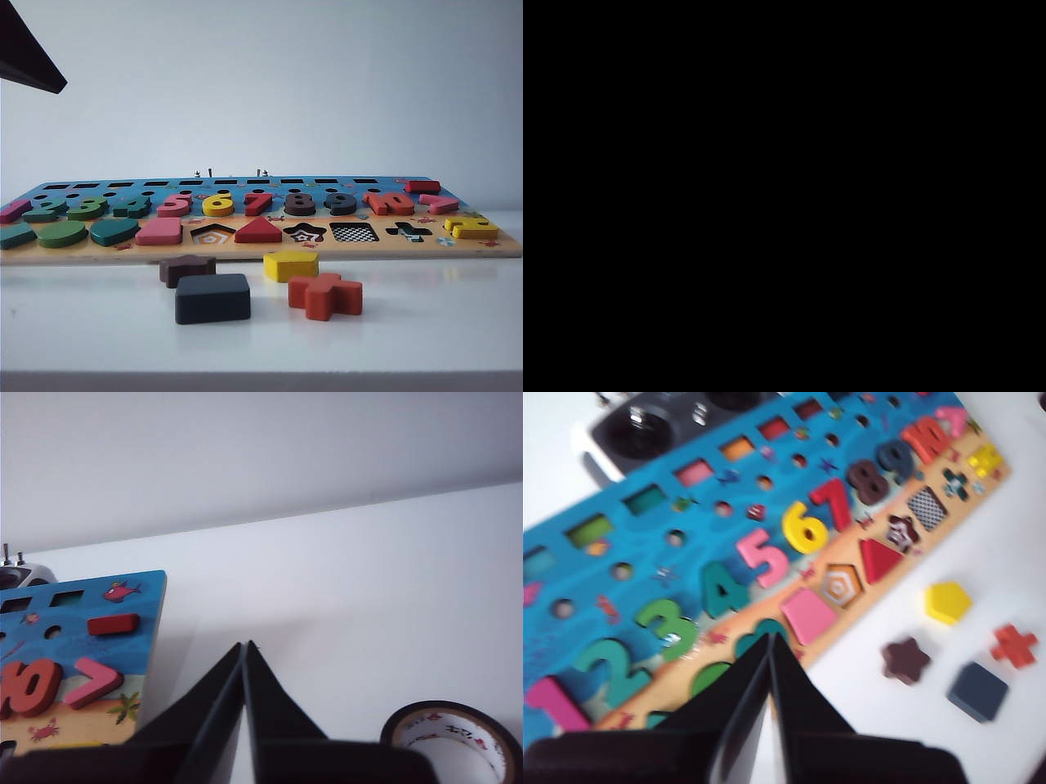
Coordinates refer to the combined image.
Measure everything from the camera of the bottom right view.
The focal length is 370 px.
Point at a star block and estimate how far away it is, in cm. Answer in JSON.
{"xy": [906, 659], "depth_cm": 26.3}
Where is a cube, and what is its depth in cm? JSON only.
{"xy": [978, 692], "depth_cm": 25.9}
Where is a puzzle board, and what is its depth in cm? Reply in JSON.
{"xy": [647, 555], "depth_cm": 23.4}
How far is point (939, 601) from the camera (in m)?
0.287
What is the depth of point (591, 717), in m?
0.206
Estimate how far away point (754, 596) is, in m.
0.251
